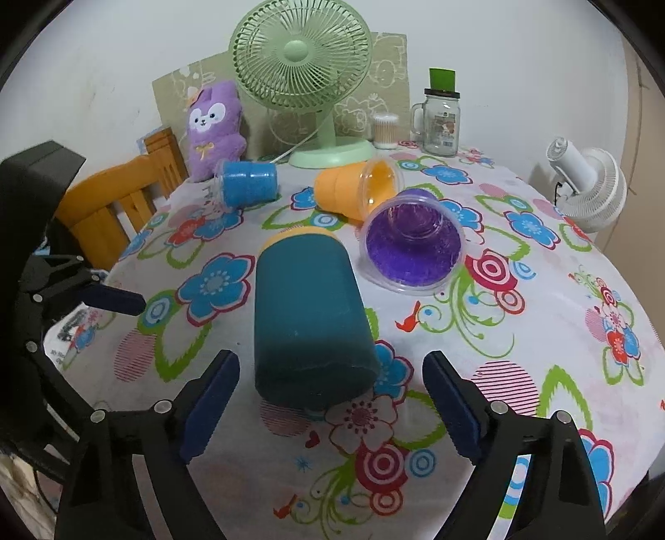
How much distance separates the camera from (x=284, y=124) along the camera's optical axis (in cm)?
50.2

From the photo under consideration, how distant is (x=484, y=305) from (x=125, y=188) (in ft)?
2.62

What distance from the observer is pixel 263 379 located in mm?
109

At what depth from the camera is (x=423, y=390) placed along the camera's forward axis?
0.14 meters

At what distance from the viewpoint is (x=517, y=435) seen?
0.165 ft

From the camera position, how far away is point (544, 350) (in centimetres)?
13.8

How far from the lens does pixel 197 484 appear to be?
0.10 meters

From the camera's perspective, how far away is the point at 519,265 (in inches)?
7.99

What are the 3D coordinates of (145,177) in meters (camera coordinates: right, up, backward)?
(-0.474, 0.274, -0.486)

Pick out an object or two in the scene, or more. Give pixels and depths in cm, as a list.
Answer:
- floral tablecloth (540, 316): 15.9 cm
- teal cup (310, 320): 11.8 cm

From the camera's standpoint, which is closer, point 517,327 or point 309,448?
point 309,448

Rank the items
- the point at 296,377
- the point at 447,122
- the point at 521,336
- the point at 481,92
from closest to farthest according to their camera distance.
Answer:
the point at 296,377 → the point at 521,336 → the point at 447,122 → the point at 481,92

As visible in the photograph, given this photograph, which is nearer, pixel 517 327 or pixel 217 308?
pixel 517 327

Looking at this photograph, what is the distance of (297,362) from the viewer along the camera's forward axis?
10.7cm

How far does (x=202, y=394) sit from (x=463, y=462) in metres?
0.14

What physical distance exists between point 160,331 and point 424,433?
0.22 meters

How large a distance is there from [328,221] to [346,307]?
0.17 metres

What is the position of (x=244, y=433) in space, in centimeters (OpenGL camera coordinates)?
(-5.2, -9.0, -13.0)
